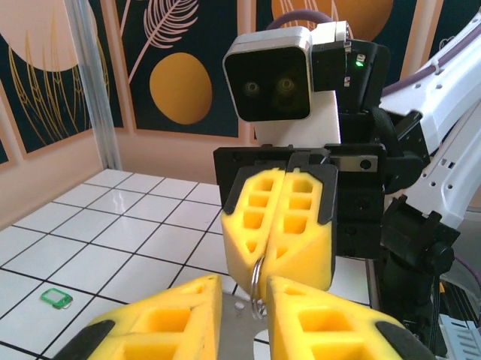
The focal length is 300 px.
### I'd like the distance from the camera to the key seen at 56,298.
44 cm

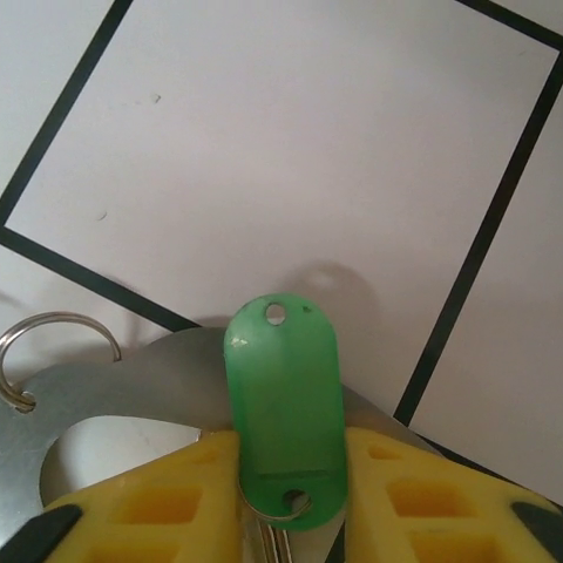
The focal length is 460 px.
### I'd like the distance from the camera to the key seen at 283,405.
9 cm

